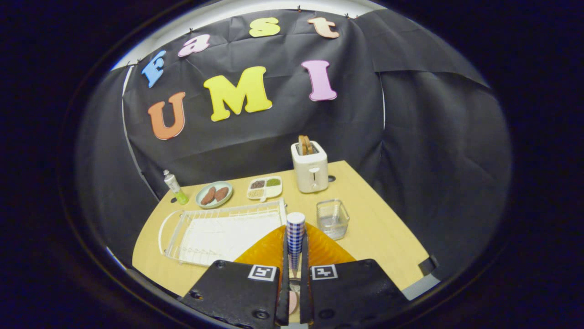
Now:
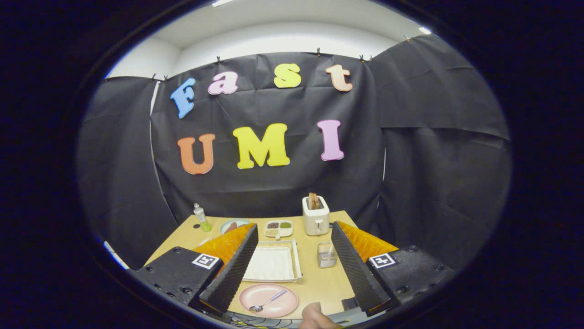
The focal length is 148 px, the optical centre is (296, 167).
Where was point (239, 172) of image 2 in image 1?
[214, 126]
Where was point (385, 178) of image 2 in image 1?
[386, 125]
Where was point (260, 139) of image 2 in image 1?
[235, 84]
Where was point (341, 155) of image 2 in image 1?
[333, 95]
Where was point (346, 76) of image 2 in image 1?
[331, 27]
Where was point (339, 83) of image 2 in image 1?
[324, 31]
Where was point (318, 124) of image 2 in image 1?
[303, 64]
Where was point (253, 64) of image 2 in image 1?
[227, 24]
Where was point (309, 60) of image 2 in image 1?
[289, 14]
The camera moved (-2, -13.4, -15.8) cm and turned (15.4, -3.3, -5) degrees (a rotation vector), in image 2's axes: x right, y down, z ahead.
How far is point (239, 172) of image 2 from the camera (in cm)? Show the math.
In image 1: (214, 126)
Lens distortion: too large to triangulate
Depth by eye ~ 90.0 cm
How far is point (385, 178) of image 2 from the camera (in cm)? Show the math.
In image 1: (386, 125)
Lens distortion: too large to triangulate
Depth by eye ~ 98.2 cm
